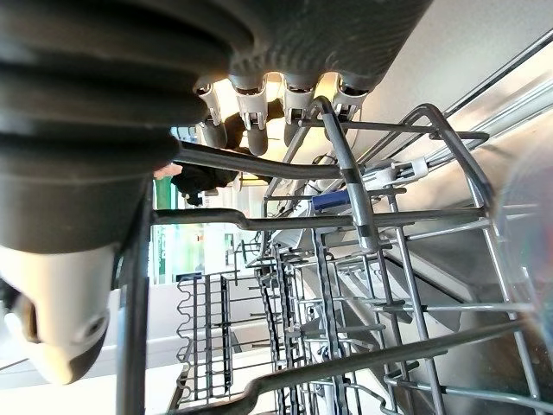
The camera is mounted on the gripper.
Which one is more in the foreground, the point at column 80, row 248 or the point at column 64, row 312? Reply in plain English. Comparing the point at column 80, row 248 and the point at column 64, row 312, the smaller distance from the camera belongs to the point at column 80, row 248.
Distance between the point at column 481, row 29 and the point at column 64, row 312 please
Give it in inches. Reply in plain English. The point at column 481, row 29 and the point at column 64, row 312 are 10.0in apart.
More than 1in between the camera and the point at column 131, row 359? yes
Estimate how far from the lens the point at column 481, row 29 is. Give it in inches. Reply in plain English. Along the camera's viewing axis, the point at column 481, row 29 is 6.4in out.
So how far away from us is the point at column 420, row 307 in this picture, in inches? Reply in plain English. From the viewpoint of this photo, the point at column 420, row 307 is 6.5in away.
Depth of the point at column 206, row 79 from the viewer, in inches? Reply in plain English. The point at column 206, row 79 is at a depth of 2.4in.
